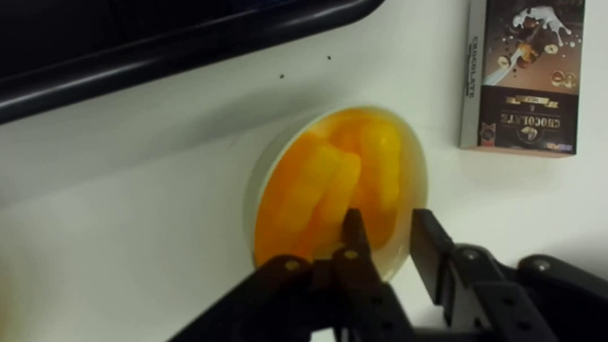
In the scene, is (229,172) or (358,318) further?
(229,172)

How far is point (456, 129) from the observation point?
8.07 inches

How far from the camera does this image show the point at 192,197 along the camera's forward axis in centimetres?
18.6

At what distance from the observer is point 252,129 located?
190 millimetres

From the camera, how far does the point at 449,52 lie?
0.671ft

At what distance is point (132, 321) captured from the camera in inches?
7.18

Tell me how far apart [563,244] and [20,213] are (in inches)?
10.20

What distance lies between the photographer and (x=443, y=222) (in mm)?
204

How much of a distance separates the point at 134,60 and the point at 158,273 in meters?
0.092

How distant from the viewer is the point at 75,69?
0.482ft

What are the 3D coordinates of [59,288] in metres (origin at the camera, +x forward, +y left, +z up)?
(0.178, 0.105, -0.051)

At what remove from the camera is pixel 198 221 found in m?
0.187

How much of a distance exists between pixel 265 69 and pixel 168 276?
0.103 m

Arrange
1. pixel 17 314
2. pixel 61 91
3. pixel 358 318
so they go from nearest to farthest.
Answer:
pixel 358 318 → pixel 61 91 → pixel 17 314

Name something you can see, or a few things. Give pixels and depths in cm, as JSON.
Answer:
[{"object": "black tray", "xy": [173, 53], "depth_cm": 15.2}]

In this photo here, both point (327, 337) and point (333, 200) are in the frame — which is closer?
point (333, 200)

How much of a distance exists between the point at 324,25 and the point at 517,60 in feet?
0.308

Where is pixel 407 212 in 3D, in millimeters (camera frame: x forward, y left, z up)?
(180, -45, -18)
